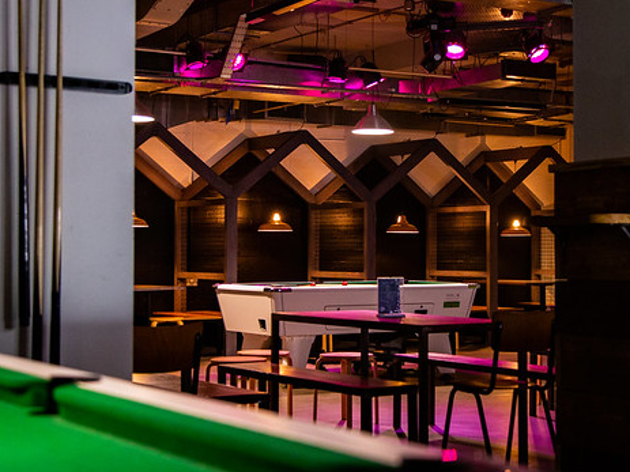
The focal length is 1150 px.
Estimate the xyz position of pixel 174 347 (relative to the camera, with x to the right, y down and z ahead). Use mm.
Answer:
(-713, 568, 5951)

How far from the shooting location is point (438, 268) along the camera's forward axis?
633 inches

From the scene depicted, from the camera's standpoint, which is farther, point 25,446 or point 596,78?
point 596,78

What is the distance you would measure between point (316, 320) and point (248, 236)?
26.1 feet

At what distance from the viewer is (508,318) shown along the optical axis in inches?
264

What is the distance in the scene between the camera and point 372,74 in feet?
40.6

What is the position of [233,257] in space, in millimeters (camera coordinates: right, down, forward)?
(-873, 232, 12436)

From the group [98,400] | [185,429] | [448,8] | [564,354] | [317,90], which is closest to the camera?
[185,429]

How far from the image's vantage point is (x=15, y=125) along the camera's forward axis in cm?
419

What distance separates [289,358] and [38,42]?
6146mm

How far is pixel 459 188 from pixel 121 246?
11867 millimetres

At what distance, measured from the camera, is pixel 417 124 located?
15.3 meters

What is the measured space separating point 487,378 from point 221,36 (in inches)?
177

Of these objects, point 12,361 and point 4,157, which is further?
point 4,157

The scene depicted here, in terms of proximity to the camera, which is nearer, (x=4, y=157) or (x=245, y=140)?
(x=4, y=157)

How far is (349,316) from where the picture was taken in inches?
287

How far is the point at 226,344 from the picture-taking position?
1214cm

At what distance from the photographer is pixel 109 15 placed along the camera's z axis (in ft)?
14.5

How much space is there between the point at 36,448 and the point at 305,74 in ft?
31.9

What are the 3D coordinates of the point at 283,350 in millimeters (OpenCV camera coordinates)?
(-290, 1064, 10833)

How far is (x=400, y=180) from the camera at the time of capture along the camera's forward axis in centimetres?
1525

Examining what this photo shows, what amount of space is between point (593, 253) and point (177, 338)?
6.99ft

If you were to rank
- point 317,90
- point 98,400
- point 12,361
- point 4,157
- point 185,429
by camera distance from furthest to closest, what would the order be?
1. point 317,90
2. point 4,157
3. point 12,361
4. point 98,400
5. point 185,429
